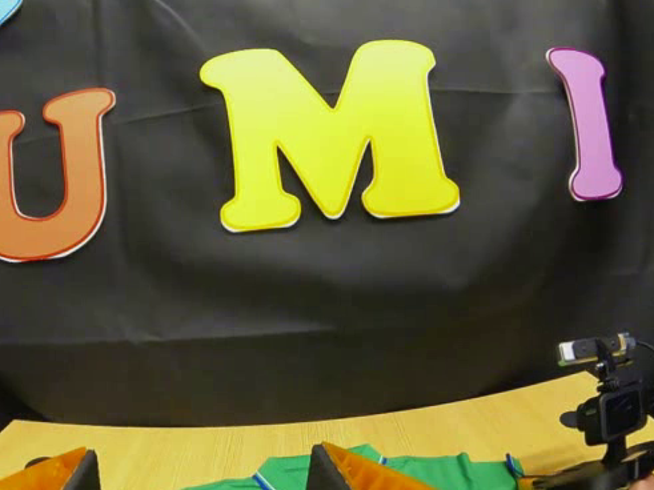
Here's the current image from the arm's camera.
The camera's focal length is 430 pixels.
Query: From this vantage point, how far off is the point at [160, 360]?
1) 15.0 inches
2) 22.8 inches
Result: 2
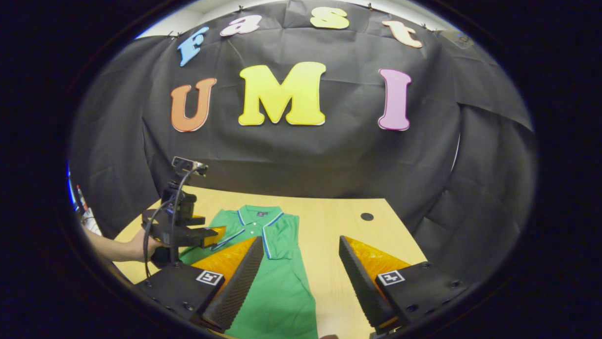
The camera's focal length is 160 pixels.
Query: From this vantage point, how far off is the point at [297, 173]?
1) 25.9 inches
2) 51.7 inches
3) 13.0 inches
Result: 1
